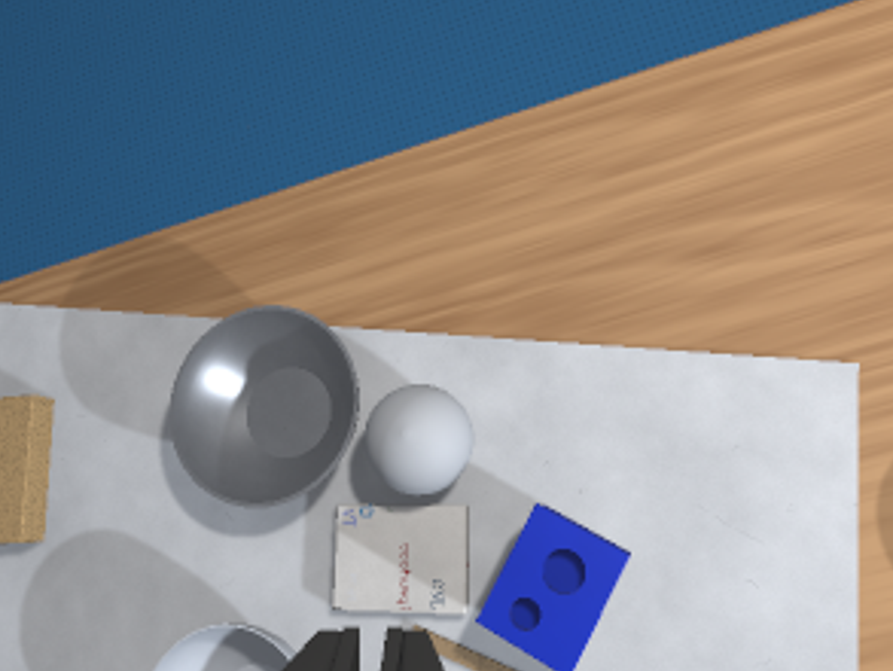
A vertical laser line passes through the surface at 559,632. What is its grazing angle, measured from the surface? 90°.
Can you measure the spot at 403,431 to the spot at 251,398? 0.121 m.
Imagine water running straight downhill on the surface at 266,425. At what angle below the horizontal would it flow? 1°.
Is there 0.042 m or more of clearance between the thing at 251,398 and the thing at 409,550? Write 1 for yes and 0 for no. 0
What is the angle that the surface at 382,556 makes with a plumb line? 90°.
